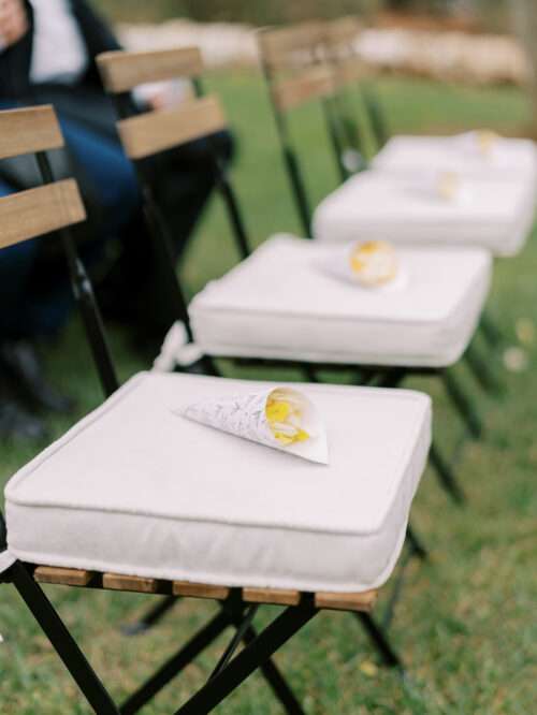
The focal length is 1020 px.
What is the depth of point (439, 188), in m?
3.04
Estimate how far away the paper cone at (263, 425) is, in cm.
150.1
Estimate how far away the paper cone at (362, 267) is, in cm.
226.0
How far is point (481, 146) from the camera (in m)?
3.68
